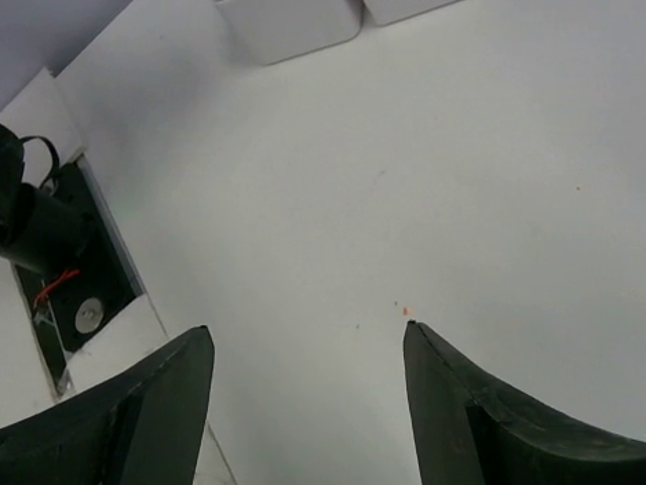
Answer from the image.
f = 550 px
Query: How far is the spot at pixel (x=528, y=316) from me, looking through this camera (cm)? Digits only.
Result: 27.8
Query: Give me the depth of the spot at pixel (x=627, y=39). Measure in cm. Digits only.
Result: 31.9
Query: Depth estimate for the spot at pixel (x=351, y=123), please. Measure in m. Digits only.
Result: 0.392
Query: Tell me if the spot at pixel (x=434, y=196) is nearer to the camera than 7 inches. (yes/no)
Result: no
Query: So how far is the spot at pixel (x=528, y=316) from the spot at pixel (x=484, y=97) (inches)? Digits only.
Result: 5.8
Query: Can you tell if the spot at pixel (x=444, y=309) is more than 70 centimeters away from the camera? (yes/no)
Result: no
